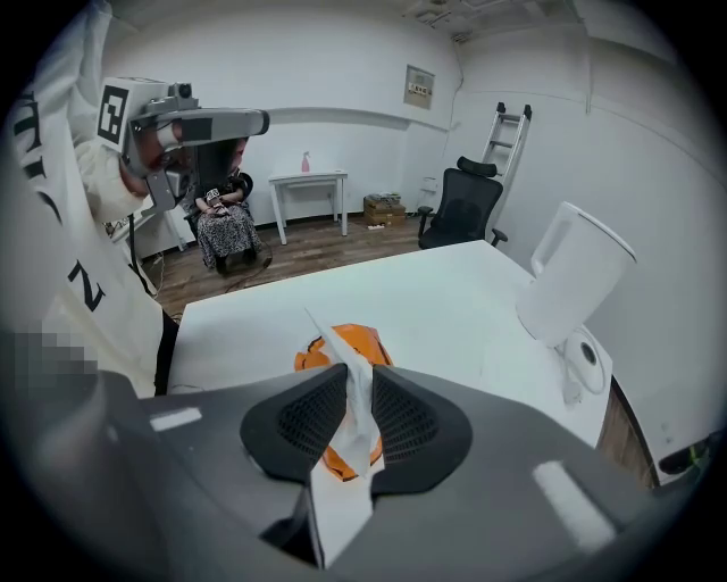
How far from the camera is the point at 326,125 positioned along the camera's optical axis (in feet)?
5.021

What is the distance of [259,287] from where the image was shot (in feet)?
1.046

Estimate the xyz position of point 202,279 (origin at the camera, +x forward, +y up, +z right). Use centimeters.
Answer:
(148.9, 5.0, -175.7)

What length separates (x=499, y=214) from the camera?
1.615 m

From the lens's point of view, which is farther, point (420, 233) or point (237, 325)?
point (420, 233)

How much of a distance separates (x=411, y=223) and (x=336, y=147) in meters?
1.472

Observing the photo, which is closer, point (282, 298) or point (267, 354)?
point (267, 354)

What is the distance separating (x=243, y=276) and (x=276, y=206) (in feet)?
2.726

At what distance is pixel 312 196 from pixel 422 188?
160.6 centimetres

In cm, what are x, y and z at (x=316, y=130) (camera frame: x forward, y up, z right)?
(153.9, 174.8, -52.7)

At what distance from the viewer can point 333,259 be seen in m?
1.808

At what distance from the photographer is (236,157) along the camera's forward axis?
0.150m

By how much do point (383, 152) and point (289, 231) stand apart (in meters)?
1.632

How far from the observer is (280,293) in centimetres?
31.1

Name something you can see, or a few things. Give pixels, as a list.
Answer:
- box (343,344)
- white tissue (352,377)

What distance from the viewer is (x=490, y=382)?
0.197 metres

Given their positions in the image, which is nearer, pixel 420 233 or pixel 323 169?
pixel 420 233

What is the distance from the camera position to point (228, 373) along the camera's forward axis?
196 millimetres
